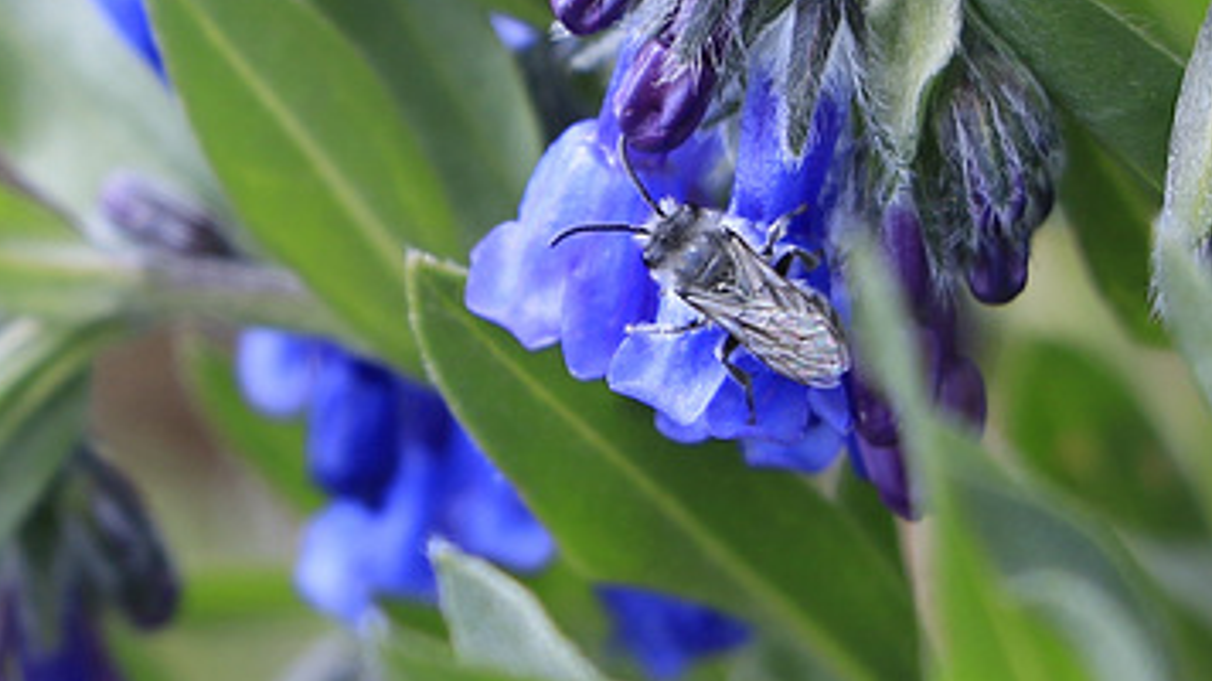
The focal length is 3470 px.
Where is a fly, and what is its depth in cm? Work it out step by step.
Location: (737, 291)
Opposite edges: (621, 165), (846, 372)
Size in the image = √((846 - 621)² + (372 - 165)²) = 306 px
Real size ≈ 1.1 cm
Depth = focal length × real size / size in the image = 3470 × 1.1 / 306 = 12.5 cm
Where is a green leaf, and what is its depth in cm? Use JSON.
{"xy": [992, 624], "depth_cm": 10.5}
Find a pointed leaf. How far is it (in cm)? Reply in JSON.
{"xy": [675, 512], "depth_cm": 14.2}
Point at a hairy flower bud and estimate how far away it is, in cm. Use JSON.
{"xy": [989, 168], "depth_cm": 12.4}
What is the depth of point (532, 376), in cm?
13.5
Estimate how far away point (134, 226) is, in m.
0.159
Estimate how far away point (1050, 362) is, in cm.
18.3
